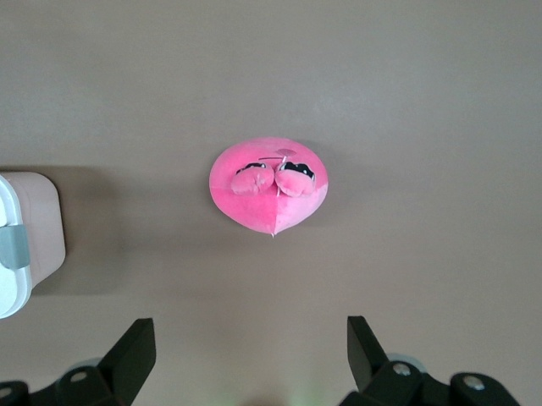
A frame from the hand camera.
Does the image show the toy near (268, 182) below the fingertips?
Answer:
No.
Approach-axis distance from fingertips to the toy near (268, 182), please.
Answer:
25.7 centimetres.
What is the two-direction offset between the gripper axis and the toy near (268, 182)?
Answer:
Right: 0.7 centimetres and up: 5.8 centimetres.
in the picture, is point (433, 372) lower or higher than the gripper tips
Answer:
Lower.
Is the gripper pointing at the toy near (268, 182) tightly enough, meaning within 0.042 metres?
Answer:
No.
